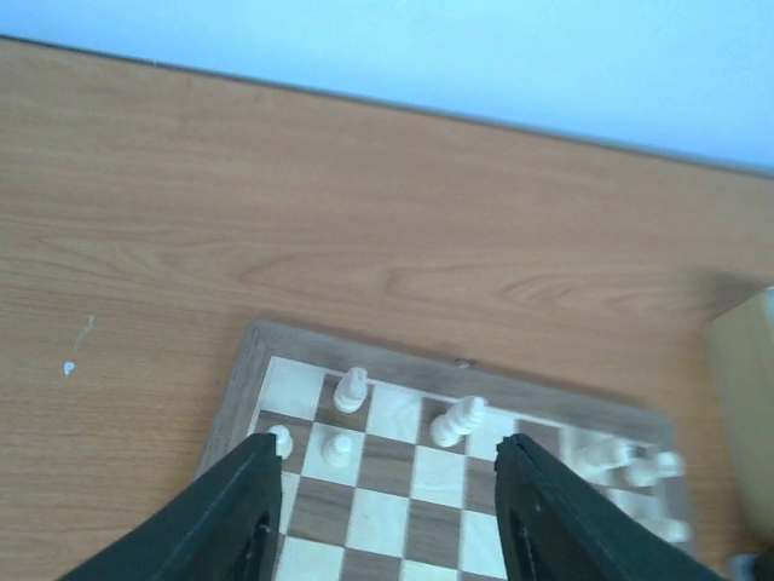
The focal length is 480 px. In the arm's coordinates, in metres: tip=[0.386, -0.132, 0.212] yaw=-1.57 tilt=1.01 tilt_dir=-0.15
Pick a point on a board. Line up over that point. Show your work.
Board: at (406, 513)
Where the gripper would land: (313, 539)
Offset right in the picture ≈ 0.049 m
Offset up in the picture ≈ 0.013 m
Picture right, in the arm's axes = (cos(yaw), sin(yaw)) = (cos(-1.57), sin(-1.57)) = (0.001, -1.000)
Picture up, in the arm's axes = (-sin(yaw), cos(yaw)) = (1.000, 0.001)
Move = offset right × picture right + offset up × picture up = 0.049 × (0.001, -1.000) + 0.013 × (1.000, 0.001) = (0.013, -0.049) m
New position = tip + move = (0.386, -0.132) + (0.013, -0.049) = (0.399, -0.181) m
Distance to move = √(0.013² + (-0.049)²) = 0.051 m
Lined up before the move (within 0.02 m)? 0.051 ≥ 0.02, so no
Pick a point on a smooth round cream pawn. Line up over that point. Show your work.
Smooth round cream pawn: at (336, 450)
Where the gripper would land: (313, 539)
Offset right in the picture ≈ 0.009 m
Offset up in the picture ≈ 0.043 m
Picture right, in the arm's axes = (cos(yaw), sin(yaw)) = (cos(-1.57), sin(-1.57)) = (0.001, -1.000)
Picture up, in the arm's axes = (-sin(yaw), cos(yaw)) = (1.000, 0.001)
Move = offset right × picture right + offset up × picture up = 0.009 × (0.001, -1.000) + 0.043 × (1.000, 0.001) = (0.043, -0.009) m
New position = tip + move = (0.386, -0.132) + (0.043, -0.009) = (0.429, -0.141) m
Distance to move = √(0.043² + (-0.009)²) = 0.044 m
Lined up before the move (within 0.02 m)? 0.044 ≥ 0.02, so no
